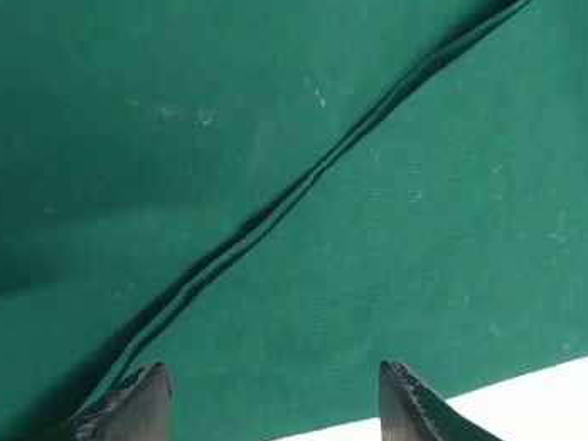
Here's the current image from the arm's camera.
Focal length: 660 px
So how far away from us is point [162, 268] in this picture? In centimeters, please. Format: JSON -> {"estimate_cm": 18.6}
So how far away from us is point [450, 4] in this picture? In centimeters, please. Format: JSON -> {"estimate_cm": 20.4}
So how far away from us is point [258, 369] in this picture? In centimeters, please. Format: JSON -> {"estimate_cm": 22.6}
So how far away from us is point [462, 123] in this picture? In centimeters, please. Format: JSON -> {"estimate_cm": 21.6}
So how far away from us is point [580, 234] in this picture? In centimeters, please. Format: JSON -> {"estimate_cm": 25.3}
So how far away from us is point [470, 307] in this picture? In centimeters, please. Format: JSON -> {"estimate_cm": 24.5}
